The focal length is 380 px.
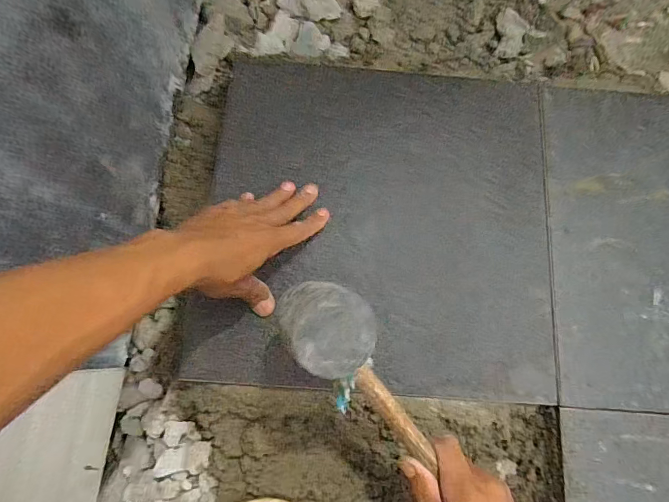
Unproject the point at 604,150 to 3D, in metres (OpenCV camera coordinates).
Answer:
(0.337, -0.125, 0.452)

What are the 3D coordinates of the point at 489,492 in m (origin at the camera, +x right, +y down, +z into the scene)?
(0.120, 0.186, 0.284)

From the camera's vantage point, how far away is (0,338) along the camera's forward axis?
0.575 feet

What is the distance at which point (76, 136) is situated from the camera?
13.22 inches

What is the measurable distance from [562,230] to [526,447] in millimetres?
253

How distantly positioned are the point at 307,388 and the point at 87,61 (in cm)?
36.7

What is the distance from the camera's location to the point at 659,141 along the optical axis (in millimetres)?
450

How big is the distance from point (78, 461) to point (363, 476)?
0.282 m

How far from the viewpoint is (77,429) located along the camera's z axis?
371mm

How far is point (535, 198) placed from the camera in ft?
1.443

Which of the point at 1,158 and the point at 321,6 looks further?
the point at 321,6

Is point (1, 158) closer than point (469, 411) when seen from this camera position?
Yes

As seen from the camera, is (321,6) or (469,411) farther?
(321,6)

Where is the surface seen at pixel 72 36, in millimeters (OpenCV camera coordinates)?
(-217, -179, 325)

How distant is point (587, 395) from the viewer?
38.6 cm

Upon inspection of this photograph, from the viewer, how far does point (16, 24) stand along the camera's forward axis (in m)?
0.273

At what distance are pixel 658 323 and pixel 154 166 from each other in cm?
60.8

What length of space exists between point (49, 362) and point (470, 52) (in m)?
0.633

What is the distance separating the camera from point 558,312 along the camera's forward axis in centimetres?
40.9

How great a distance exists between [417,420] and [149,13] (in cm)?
53.9

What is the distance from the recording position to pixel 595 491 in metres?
0.364

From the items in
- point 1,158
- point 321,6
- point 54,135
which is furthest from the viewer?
point 321,6

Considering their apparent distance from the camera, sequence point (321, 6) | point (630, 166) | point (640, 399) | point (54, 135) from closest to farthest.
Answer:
point (54, 135)
point (640, 399)
point (630, 166)
point (321, 6)
